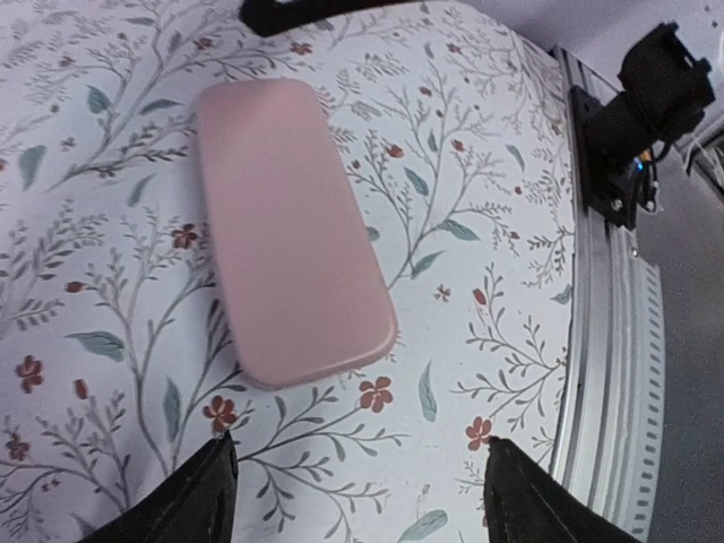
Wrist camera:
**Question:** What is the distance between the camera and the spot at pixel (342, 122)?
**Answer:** about 243 mm

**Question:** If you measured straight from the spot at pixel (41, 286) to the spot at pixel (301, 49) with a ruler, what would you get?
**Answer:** about 241 mm

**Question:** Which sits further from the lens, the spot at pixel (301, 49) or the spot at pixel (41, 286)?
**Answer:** the spot at pixel (301, 49)

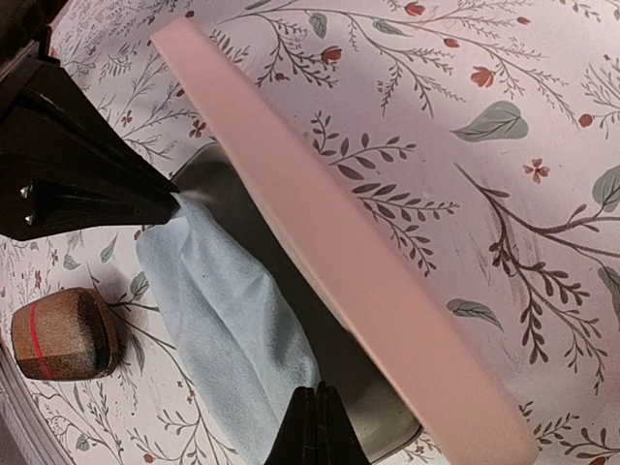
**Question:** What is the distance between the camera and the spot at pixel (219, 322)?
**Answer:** about 128 mm

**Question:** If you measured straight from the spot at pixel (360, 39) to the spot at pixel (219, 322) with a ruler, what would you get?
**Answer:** about 153 mm

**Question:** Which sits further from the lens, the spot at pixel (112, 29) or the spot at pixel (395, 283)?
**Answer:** the spot at pixel (112, 29)

